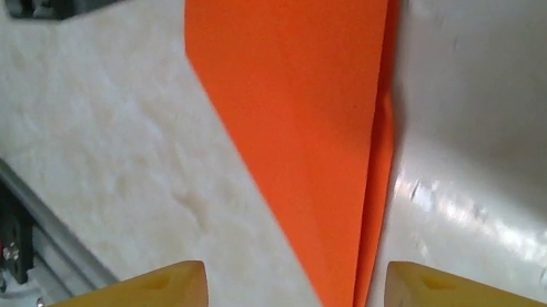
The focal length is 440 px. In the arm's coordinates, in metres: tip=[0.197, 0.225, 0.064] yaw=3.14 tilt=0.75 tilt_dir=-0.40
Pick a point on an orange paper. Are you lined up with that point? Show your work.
Orange paper: pixel (290, 26)
Going straight down, the gripper lands at: (408, 211)
Error right in the picture: about -0.044 m
Error up in the picture: about 0.056 m
Picture right, in the arm's axes = (cos(yaw), sin(yaw)) = (cos(3.14), sin(3.14)) = (-1.000, 0.002)
Picture up, in the arm's axes = (-sin(yaw), cos(yaw)) = (-0.002, -1.000)
Move = error right * picture right + error up * picture up = -0.044 * (-1.000, 0.002) + 0.056 * (-0.002, -1.000) = (0.044, -0.056) m
Target = tip + move = (0.197, 0.225) + (0.044, -0.056) = (0.241, 0.169) m
Distance to move = sqrt(0.044^2 + (-0.056)^2) = 0.071 m
Lined up (within 0.02 m)? 0.071 >= 0.02, so no
